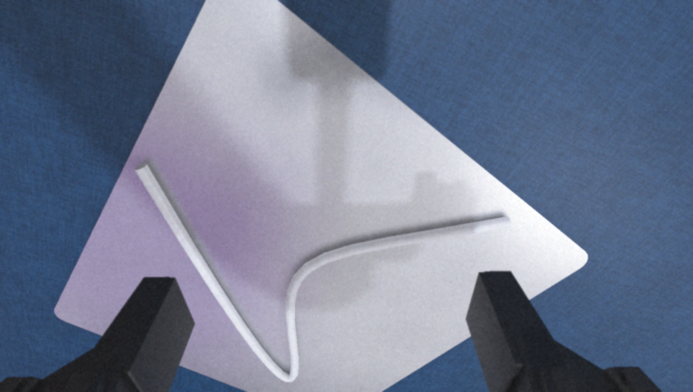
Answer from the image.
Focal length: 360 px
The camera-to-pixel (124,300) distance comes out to 26 centimetres.
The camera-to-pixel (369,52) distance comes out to 16 centimetres.
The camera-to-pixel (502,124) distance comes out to 18 centimetres.
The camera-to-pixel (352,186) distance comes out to 20 centimetres.
